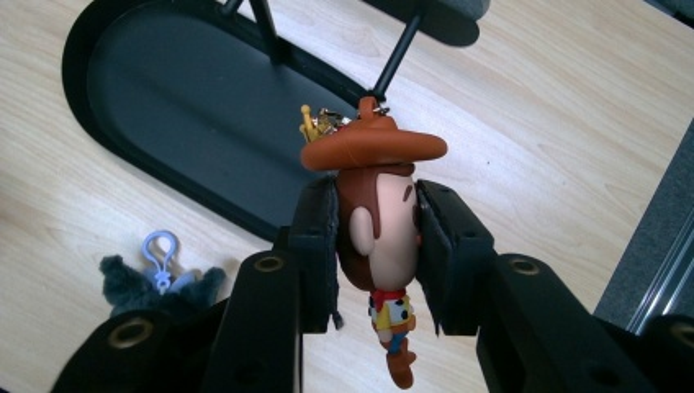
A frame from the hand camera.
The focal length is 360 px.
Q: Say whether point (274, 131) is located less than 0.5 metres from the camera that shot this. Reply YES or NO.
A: YES
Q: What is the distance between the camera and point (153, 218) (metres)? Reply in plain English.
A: Somewhere near 0.319 metres.
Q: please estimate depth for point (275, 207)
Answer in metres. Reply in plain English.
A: Looks like 0.321 metres.
